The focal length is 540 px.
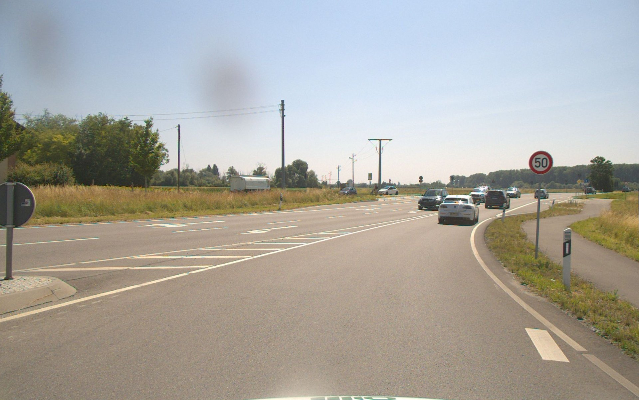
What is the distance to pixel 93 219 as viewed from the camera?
21054 millimetres

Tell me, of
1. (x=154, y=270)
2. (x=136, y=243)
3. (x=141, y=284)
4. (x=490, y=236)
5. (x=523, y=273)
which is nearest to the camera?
(x=141, y=284)

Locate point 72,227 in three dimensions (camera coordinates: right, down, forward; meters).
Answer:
(-8.38, 0.96, 17.84)

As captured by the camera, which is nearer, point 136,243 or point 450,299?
point 450,299

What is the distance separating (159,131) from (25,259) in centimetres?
2421

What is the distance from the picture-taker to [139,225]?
19688 mm

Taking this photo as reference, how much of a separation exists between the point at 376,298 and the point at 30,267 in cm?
611

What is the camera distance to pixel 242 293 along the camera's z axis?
8015 millimetres

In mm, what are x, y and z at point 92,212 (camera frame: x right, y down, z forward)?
(-10348, 659, 23953)

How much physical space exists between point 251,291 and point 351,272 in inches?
110

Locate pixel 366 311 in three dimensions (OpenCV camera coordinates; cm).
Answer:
(55, 144, 708)

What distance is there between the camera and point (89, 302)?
7.00 metres

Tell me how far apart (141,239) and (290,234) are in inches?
205

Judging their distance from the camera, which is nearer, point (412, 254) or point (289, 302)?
point (289, 302)

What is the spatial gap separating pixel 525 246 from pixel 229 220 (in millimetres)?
12471

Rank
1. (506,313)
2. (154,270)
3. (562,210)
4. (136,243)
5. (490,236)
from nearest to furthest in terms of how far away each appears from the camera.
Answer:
1. (506,313)
2. (154,270)
3. (136,243)
4. (490,236)
5. (562,210)

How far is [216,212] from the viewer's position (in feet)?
97.0

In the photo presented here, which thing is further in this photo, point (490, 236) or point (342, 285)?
point (490, 236)

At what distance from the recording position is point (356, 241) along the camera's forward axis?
16.6 m

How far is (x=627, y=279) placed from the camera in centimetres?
1196

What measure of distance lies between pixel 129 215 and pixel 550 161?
1776cm

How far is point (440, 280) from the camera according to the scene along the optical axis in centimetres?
994

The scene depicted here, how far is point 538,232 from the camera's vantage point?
2557 cm
